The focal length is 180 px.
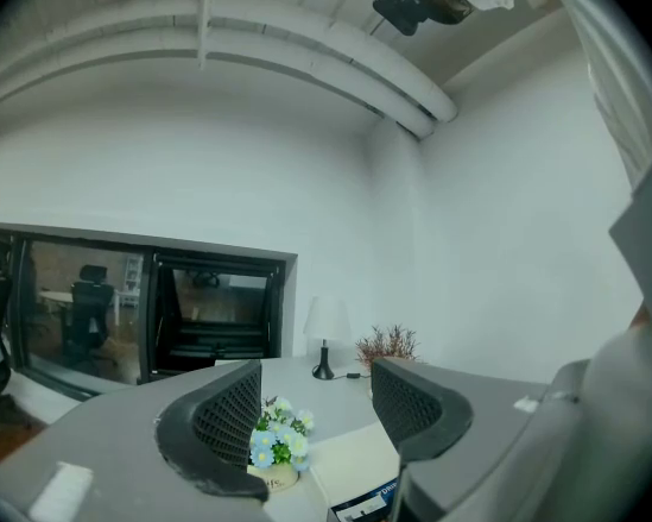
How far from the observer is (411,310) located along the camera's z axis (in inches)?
38.64

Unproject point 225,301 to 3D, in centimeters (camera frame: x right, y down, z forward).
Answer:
(-71.8, 29.0, 114.3)

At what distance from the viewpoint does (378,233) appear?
129.1 centimetres

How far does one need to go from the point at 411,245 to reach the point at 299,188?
78.4 cm

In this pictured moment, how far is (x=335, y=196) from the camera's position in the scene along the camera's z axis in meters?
1.226

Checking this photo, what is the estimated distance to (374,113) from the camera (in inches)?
48.63

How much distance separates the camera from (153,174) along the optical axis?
0.698 m

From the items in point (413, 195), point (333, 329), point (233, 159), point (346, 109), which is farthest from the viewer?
point (346, 109)

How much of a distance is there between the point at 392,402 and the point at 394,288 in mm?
1105

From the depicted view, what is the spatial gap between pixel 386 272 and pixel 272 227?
78.9 cm

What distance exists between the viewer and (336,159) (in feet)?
4.237

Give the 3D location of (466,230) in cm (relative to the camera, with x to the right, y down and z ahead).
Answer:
(82.7, -18.2, 91.8)

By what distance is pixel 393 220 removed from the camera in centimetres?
117.5

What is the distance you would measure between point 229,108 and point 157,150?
590mm

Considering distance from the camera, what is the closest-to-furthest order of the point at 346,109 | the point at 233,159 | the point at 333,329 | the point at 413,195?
1. the point at 333,329
2. the point at 233,159
3. the point at 413,195
4. the point at 346,109

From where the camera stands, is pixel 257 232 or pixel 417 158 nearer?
pixel 257 232

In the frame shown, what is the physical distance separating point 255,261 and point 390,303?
0.943m

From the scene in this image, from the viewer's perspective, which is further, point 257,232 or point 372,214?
point 372,214

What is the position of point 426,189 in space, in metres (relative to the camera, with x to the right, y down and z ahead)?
(0.712, -0.497, 1.137)

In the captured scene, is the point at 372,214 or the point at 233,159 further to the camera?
the point at 372,214

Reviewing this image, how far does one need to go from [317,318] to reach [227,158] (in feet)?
3.461

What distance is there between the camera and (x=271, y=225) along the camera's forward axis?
3.258 ft

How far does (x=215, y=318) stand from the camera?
1115 millimetres
